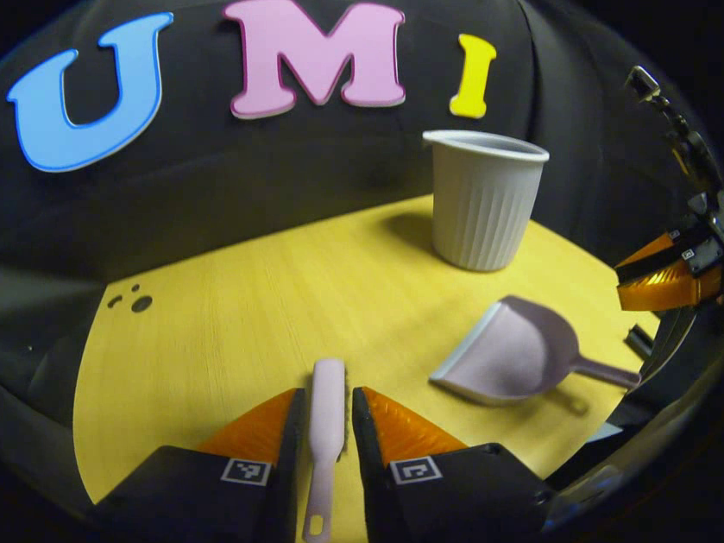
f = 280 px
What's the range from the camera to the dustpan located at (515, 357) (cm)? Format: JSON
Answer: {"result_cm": 32.3}
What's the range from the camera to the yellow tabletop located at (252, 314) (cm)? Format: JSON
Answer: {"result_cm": 41.2}
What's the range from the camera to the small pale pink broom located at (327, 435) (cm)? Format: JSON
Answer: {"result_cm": 17.6}
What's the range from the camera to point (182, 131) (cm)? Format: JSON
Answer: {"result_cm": 36.0}
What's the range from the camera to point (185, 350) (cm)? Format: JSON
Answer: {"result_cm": 34.3}
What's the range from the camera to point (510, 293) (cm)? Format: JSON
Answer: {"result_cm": 43.8}
